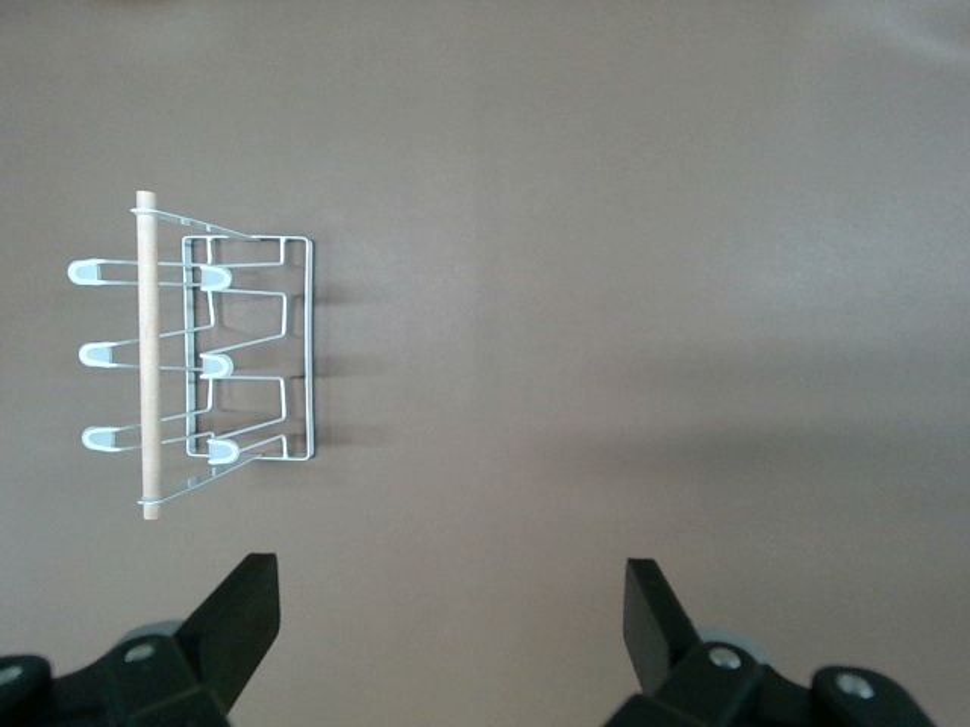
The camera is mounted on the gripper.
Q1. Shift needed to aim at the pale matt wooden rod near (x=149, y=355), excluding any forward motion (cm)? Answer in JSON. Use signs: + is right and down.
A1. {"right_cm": -24.9, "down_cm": -4.9}

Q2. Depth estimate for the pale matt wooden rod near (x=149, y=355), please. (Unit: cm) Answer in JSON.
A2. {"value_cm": 44.3}

